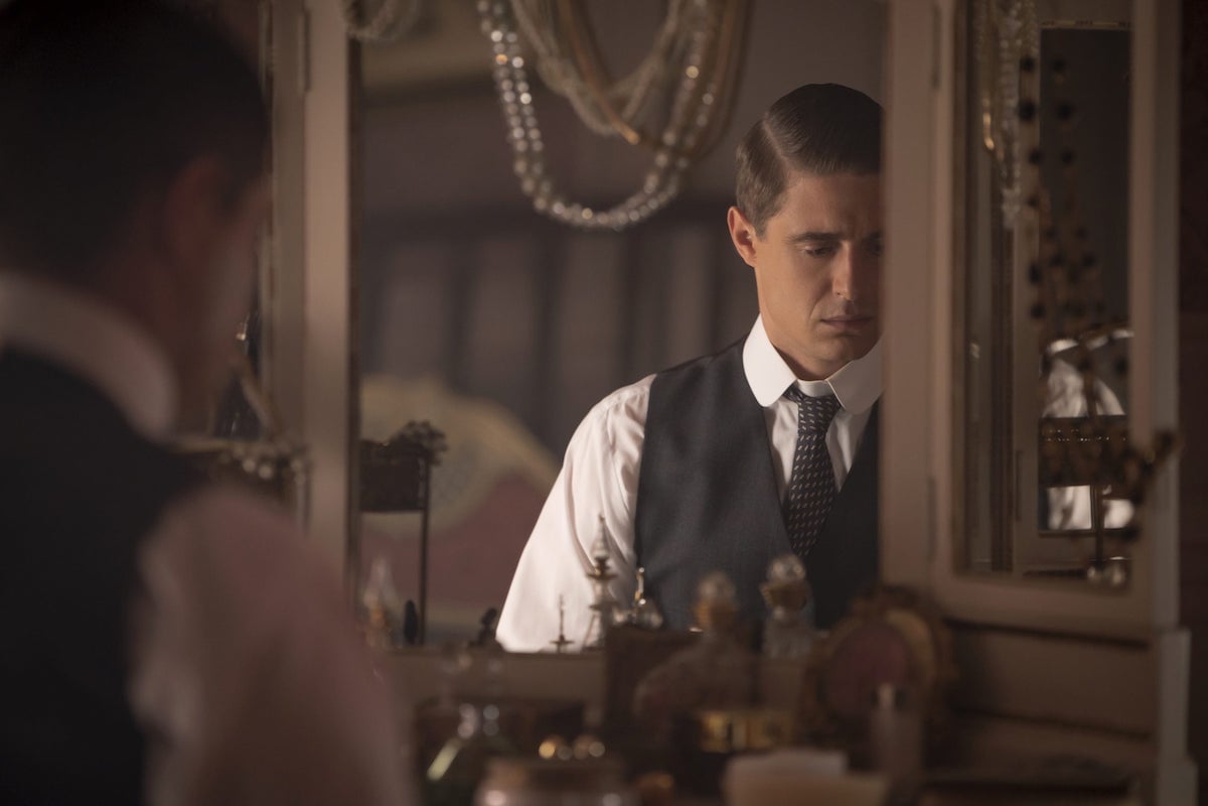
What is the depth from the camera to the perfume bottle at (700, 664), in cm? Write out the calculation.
Edges: (734, 587), (645, 735)
Physical span parallel to the image plane ≈ 17.0 cm
Span in the image = √((734 − 645)² + (735 − 587)²) = 173 px
Focal length ≈ 3260 px
Distance from the camera = focal length × physical span ÷ span in the image = 3260 × 17.0 ÷ 173 = 320.3 cm
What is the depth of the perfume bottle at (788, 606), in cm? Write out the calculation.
Edges: (786, 555), (789, 659)
Physical span parallel to the image plane ≈ 10.6 cm
Span in the image = √((789 − 786)² + (659 − 555)²) = 104 px
Distance from the camera = focal length × physical span ÷ span in the image = 3260 × 10.6 ÷ 104 = 332.3 cm
